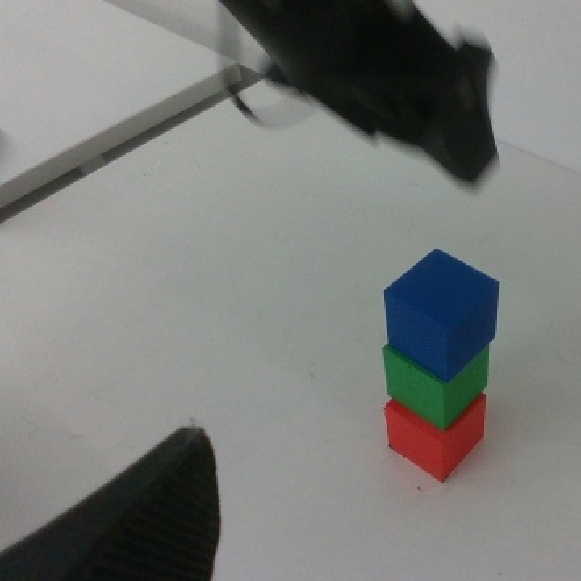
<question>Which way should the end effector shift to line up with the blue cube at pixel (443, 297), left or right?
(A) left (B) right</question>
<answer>(B)</answer>
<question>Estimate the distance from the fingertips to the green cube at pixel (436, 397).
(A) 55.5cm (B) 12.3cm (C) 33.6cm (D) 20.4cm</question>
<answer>(C)</answer>
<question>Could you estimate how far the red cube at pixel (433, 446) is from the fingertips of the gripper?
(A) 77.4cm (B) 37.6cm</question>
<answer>(B)</answer>
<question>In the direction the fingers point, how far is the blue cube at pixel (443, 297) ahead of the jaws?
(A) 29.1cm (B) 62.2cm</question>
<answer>(A)</answer>
